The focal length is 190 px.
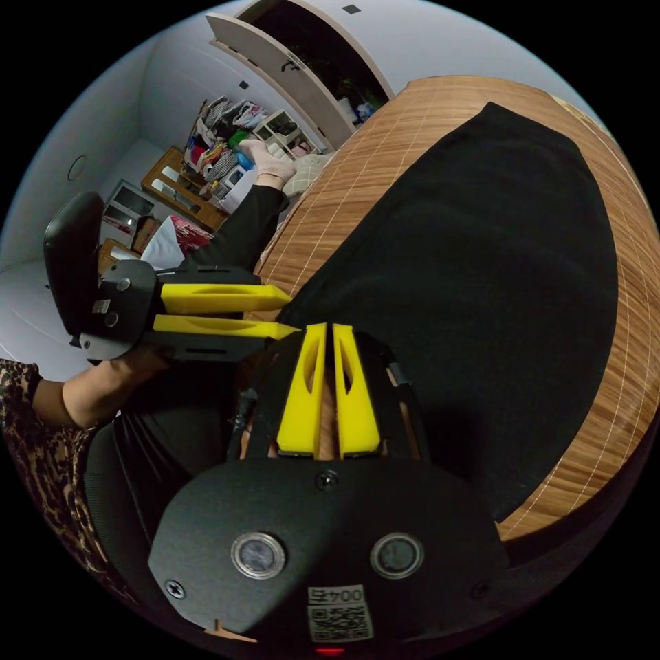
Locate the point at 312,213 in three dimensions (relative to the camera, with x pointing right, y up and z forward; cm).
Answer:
(-3.8, 23.8, 33.3)

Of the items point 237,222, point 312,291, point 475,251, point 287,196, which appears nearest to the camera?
point 475,251

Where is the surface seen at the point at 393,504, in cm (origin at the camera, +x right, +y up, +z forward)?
(1.7, -4.6, 3.9)

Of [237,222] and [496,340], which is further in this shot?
[237,222]

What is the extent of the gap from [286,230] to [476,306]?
36.8 cm

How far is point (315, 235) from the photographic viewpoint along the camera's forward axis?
0.30 metres

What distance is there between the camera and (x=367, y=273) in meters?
0.21

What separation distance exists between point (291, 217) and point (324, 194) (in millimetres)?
88

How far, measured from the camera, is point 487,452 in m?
0.11

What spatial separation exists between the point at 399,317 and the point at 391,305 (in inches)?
0.60

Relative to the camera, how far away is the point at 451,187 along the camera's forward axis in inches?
7.05

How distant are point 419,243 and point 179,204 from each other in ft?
17.10

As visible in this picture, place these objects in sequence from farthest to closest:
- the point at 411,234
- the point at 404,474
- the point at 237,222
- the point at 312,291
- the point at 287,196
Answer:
the point at 287,196 > the point at 237,222 > the point at 312,291 > the point at 411,234 > the point at 404,474

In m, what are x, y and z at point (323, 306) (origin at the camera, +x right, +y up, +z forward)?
(-0.011, 0.035, 0.235)

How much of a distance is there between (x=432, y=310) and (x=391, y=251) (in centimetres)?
8.9

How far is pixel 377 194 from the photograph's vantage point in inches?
10.14

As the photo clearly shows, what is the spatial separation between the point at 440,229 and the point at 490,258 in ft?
0.21

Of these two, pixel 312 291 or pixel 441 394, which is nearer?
pixel 441 394

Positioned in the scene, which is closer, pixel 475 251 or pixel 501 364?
pixel 501 364

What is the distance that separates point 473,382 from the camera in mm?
131

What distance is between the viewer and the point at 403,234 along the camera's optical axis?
0.663 ft

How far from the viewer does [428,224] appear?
0.19 m

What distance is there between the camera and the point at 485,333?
134mm
